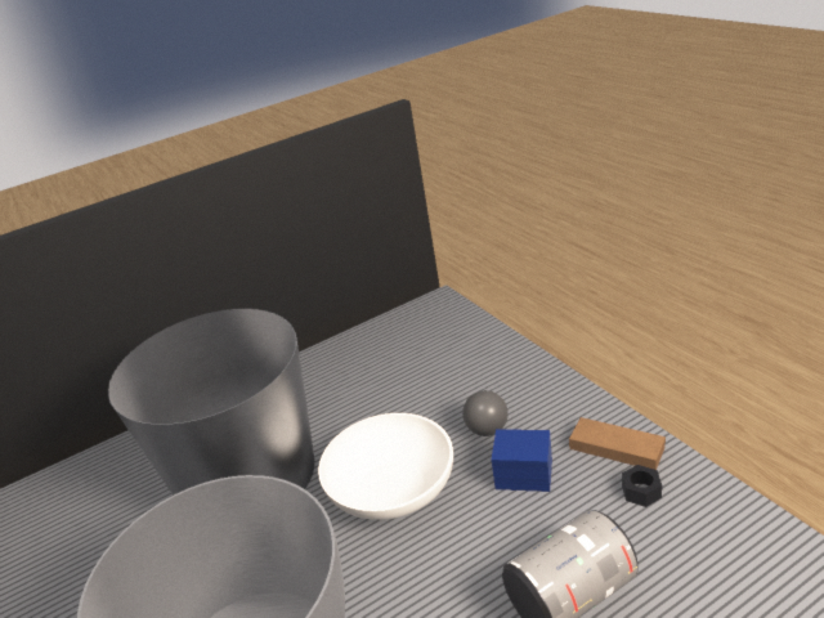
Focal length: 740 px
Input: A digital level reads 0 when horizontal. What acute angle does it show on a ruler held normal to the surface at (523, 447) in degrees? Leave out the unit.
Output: 90
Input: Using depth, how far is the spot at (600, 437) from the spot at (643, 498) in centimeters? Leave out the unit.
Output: 9.8
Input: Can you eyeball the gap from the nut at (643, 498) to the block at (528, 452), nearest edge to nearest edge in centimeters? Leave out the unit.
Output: 7.8
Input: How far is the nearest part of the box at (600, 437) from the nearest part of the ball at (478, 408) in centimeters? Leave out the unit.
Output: 7.9
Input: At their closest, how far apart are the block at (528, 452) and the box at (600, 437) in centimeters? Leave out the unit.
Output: 2.7
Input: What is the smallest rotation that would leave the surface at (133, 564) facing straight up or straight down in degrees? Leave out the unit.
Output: 85
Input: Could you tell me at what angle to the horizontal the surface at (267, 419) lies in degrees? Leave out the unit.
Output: 84
